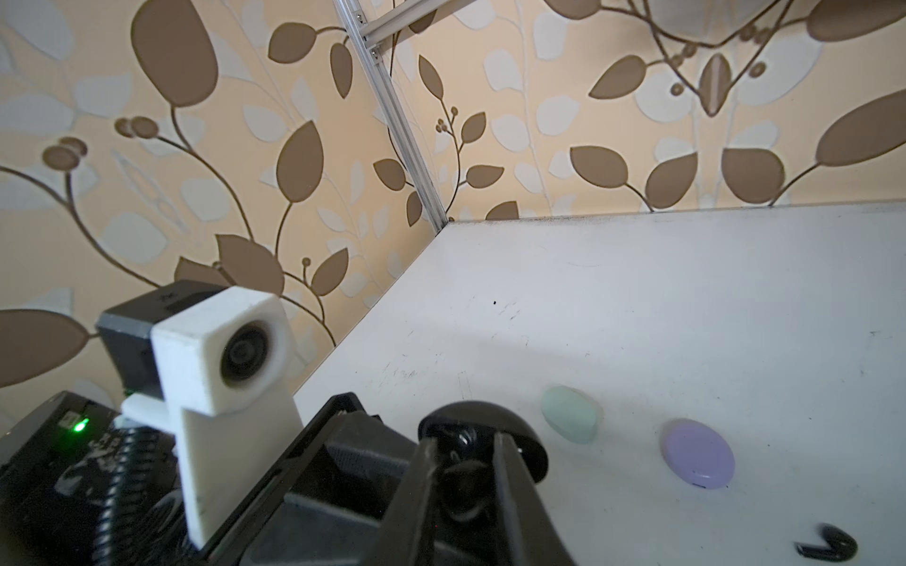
1. Would shifting the gripper slightly leftward, as seen by the camera, bring it nearer to the black earbud located at (x=838, y=543)?
(a) yes
(b) no
(b) no
2. To set a cup down as far from the shut lilac case located at (x=698, y=460) as possible, which side of the image should it go on, right or left?
(a) left
(b) right
(a) left
3. If every pixel's y were replaced by height minus y, which side would the shut lilac case located at (x=698, y=460) land on, left or right?
(a) right
(b) left
(a) right
4. Placing a thin print of this photo face up on a lightbox and looking down, which side would the black earbud located at (x=838, y=543) appear on: right or left?
(a) right
(b) left
(a) right
